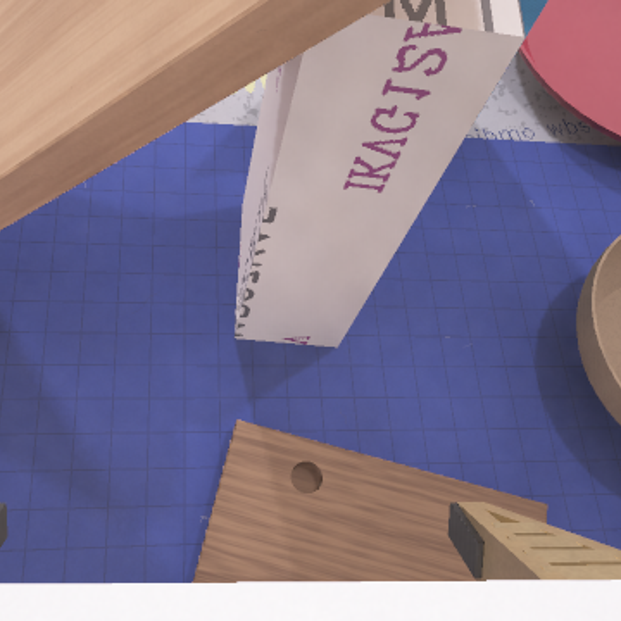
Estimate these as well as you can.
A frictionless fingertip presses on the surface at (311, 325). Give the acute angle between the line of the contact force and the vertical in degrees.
90°

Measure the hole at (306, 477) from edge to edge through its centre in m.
0.01 meters

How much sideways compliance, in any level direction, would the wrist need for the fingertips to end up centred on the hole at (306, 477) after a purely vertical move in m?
0.04 meters

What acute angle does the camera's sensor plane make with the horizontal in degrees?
28°

